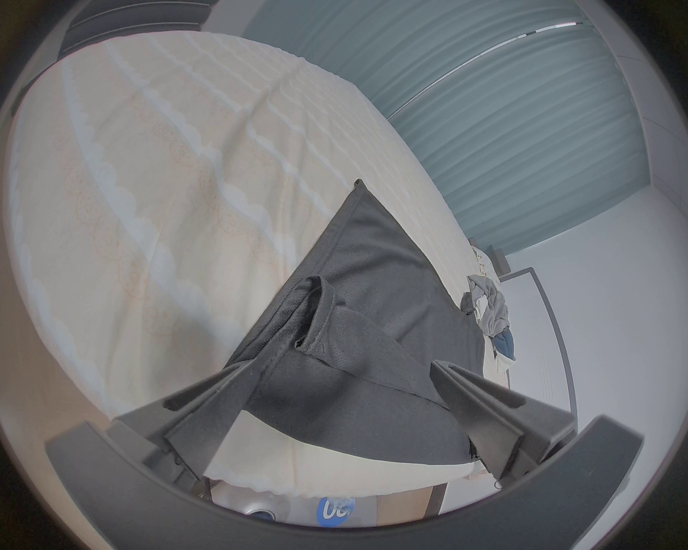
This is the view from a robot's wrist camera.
Input: Find the difference in distance from the camera, the spot at (388, 391) versus the spot at (301, 387). Report lengths in millimetres. Leave out the unit.
Output: 44
Input: How far away does the spot at (427, 156) sit from the point where this was shot? Report lengths in millimetres. Leave out the unit.
Output: 1225
Input: Tell me the distance from the camera to the spot at (314, 427). Report lengths in millimetres. Leave out the unit.
Output: 96
Input: distance camera the spot at (466, 307)
Report lengths in millimetres. Leave out the unit.
Output: 457
